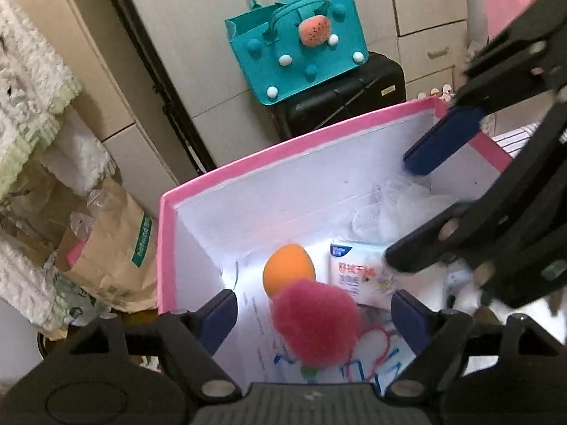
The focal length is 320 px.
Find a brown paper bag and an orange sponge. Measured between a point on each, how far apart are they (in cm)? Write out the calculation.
Brown paper bag: pixel (113, 256), depth ≈ 72.7 cm
Orange sponge: pixel (288, 271), depth ≈ 22.4 cm
Gap in the image plane ≈ 50.0 cm
Depth gap = 72.7 - 22.4 = 50.3 cm
Total distance = sqrt(gap in the image plane^2 + depth gap^2) = sqrt(50.0^2 + 50.3^2) = 70.9 cm
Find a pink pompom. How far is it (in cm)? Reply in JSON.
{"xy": [314, 323], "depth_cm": 17.5}
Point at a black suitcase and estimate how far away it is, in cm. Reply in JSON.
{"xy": [351, 92], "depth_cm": 70.5}
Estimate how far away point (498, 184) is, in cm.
8.4
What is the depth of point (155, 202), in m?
1.055
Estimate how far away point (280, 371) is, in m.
0.204
